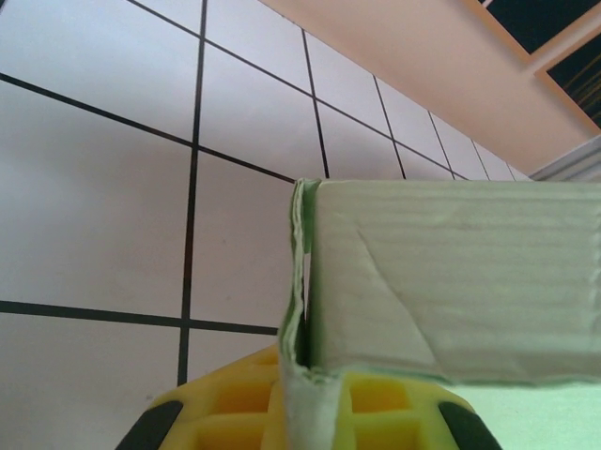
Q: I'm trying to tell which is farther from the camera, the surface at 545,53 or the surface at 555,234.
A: I think the surface at 545,53.
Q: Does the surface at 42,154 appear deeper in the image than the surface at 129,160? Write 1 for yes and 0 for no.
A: 0
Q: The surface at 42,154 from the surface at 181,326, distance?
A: My estimate is 93 mm.
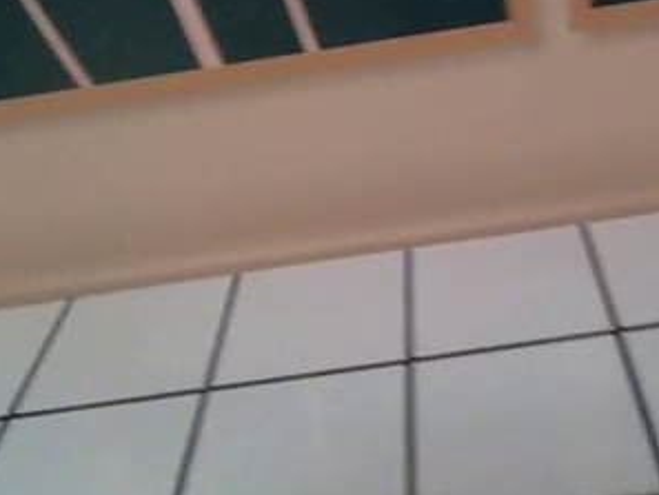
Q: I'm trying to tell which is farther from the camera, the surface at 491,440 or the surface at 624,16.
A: I think the surface at 624,16.
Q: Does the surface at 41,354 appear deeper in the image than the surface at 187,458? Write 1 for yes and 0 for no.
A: 1
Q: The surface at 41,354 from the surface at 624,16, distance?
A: My estimate is 363 mm.
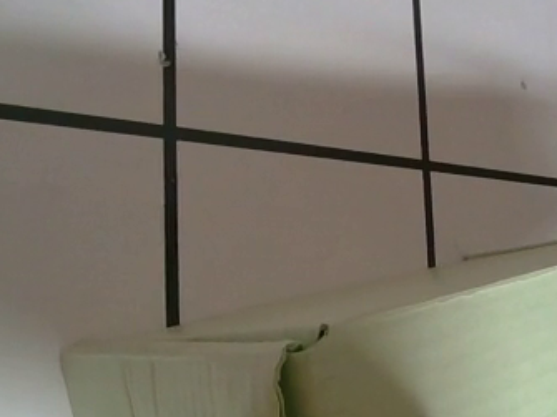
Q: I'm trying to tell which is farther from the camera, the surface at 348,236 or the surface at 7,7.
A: I think the surface at 348,236.
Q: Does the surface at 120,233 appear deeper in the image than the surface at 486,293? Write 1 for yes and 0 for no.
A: 1
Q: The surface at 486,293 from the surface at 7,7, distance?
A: My estimate is 135 mm.
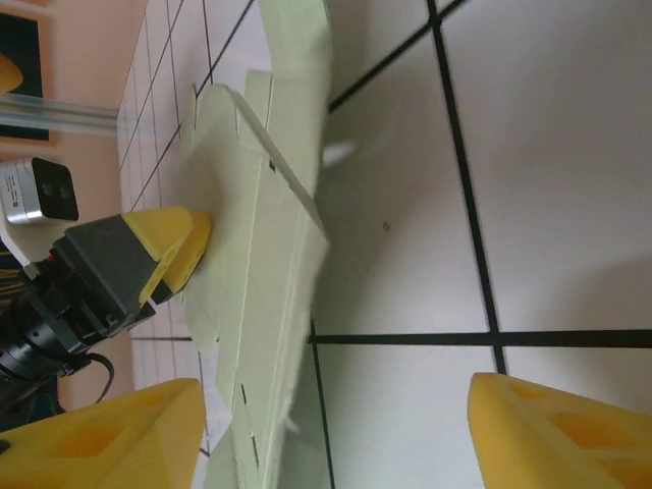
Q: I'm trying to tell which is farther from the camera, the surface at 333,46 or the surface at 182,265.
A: I think the surface at 182,265.
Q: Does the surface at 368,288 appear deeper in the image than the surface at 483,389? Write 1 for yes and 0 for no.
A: 1
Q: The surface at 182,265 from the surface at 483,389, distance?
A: My estimate is 262 mm.
